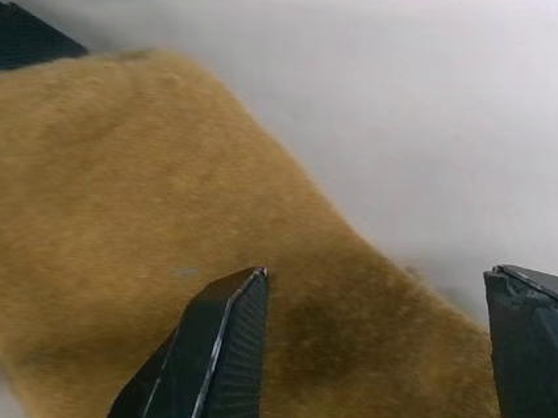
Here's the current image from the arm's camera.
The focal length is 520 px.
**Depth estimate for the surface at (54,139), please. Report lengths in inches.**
The camera is 5.1 inches from the surface at (54,139).

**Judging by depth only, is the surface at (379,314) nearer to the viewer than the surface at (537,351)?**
No

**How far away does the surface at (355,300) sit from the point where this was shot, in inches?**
It's 4.3 inches away.

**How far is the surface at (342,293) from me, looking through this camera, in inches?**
I'd say 4.4 inches.

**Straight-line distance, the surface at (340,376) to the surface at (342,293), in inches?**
roughly 0.7 inches

